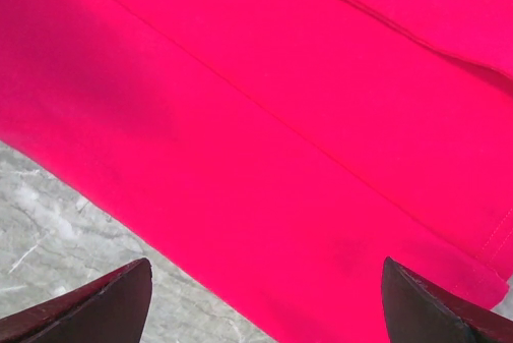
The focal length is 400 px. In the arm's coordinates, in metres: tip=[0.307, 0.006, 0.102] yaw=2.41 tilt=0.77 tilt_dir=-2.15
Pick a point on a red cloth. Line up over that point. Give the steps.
Red cloth: at (277, 138)
Going straight down, the gripper lands at: (292, 234)
Gap right in the picture ~ -0.009 m
Gap up in the picture ~ 0.055 m
Picture right, in the arm's axes = (cos(yaw), sin(yaw)) = (cos(2.41), sin(2.41)) = (-0.744, 0.668)
Picture up, in the arm's axes = (-sin(yaw), cos(yaw)) = (-0.668, -0.744)
Move = gap right * picture right + gap up * picture up = -0.009 * (-0.744, 0.668) + 0.055 * (-0.668, -0.744) = (-0.030, -0.047) m
New position = tip + move = (0.307, 0.006) + (-0.030, -0.047) = (0.277, -0.041) m
Distance to move = sqrt((-0.030)**2 + (-0.047)**2) = 0.056 m
Lined up already (within 0.02 m)? 0.056 >= 0.02, so no
